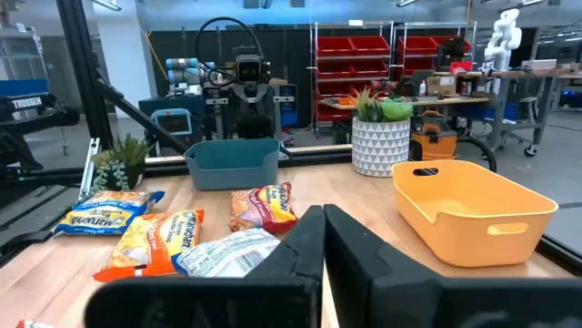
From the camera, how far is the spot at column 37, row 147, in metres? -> approx. 3.57 metres
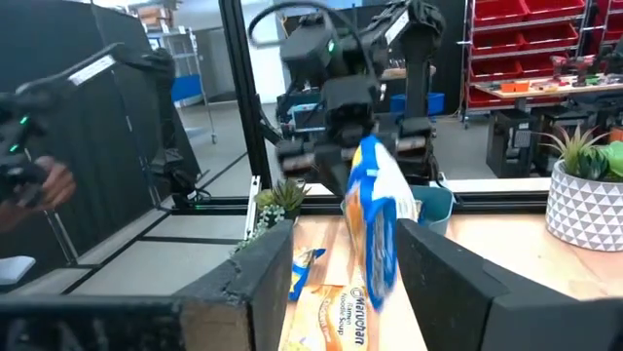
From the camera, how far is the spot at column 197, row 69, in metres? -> approx. 4.26 metres
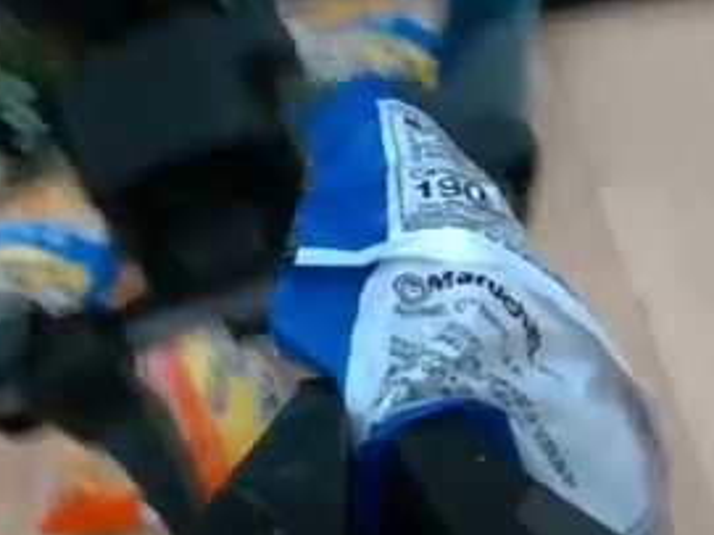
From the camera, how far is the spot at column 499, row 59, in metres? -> approx. 0.48 metres
